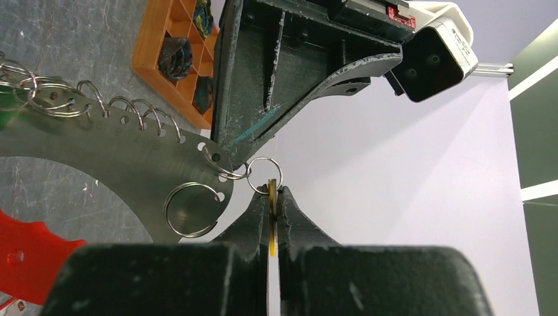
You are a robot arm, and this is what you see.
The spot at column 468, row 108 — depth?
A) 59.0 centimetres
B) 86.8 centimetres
B
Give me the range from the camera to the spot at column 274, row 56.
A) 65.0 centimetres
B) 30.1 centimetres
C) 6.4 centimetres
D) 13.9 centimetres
D
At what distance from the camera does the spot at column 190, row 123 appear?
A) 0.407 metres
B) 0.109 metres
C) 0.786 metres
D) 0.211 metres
C
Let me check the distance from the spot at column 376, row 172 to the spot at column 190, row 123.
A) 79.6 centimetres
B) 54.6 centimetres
B
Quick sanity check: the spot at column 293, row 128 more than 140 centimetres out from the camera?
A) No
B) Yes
A
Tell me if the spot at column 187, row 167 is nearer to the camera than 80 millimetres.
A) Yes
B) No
B
